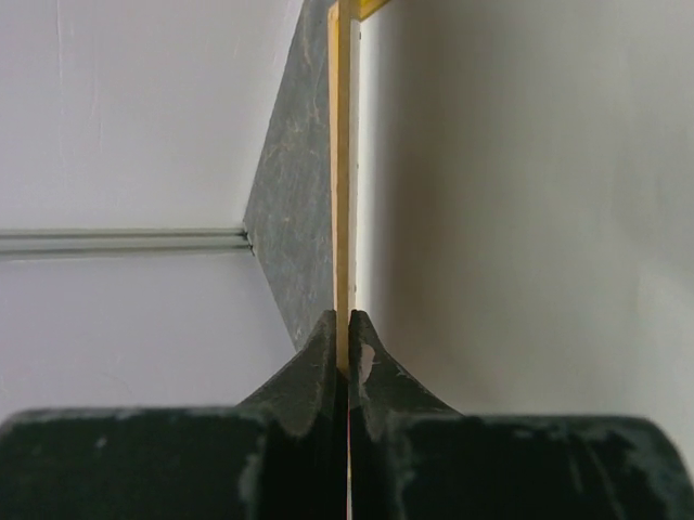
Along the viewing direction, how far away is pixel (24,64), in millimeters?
about 487 mm
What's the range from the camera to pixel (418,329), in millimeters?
about 370 mm
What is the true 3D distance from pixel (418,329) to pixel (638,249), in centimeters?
about 17.9 cm
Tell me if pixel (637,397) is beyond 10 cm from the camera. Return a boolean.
true
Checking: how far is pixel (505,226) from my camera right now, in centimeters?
about 29.4 cm
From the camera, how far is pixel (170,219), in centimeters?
about 70.4 cm
